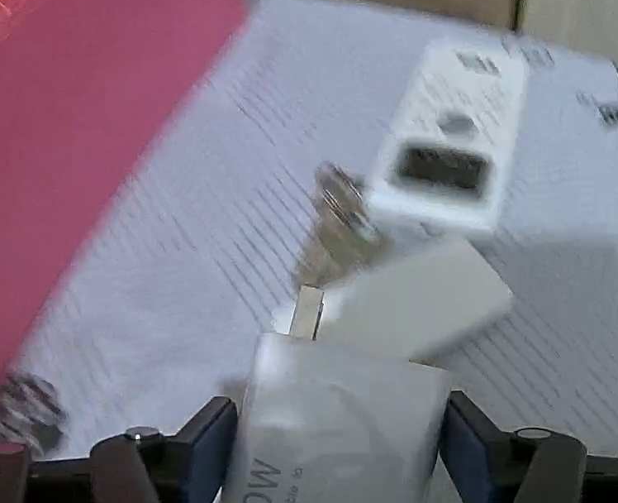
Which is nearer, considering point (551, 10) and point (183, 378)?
point (183, 378)

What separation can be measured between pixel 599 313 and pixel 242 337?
0.458ft

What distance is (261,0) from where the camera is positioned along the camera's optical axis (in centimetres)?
38.3

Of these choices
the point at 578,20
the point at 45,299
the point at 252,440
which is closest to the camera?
the point at 252,440

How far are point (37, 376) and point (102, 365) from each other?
0.096ft

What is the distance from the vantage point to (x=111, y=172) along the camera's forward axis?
275 mm

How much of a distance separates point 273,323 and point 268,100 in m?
0.134

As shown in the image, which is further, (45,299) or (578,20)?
(578,20)

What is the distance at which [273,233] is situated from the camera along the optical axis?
0.262m

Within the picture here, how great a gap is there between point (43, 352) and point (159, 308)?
0.175 feet

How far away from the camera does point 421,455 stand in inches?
4.75

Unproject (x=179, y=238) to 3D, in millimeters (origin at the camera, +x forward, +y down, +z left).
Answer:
(266, -6, 57)

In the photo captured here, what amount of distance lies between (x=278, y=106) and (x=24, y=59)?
14.2 cm

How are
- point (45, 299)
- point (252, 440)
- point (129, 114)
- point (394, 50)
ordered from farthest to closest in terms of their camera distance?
1. point (394, 50)
2. point (129, 114)
3. point (45, 299)
4. point (252, 440)

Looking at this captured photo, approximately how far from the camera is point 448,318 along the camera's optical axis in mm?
223

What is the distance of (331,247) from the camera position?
0.824ft

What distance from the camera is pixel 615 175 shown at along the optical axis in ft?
0.860

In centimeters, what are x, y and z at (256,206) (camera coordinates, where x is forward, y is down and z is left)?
(27.2, -2.0, 2.3)

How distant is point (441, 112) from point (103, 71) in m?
0.152

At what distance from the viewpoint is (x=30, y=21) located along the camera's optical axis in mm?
201

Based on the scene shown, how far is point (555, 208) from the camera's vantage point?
254 mm

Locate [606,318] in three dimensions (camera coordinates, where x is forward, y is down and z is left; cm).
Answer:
(21.9, 2.5, -11.5)
